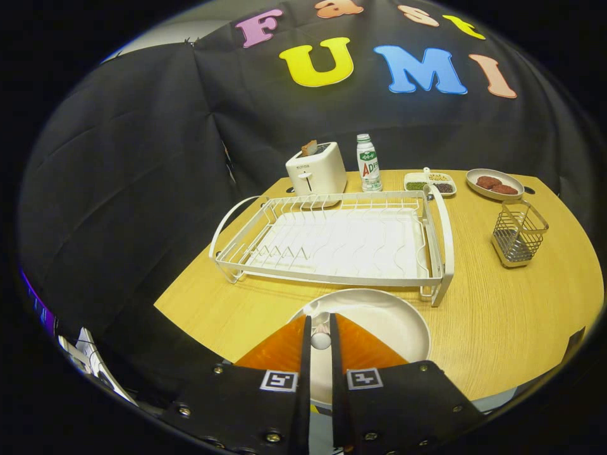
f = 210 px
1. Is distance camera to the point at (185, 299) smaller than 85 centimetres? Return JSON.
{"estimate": true}
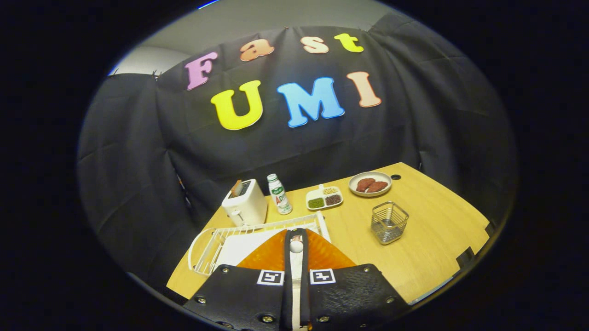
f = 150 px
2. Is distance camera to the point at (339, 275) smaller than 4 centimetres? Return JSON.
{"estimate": false}
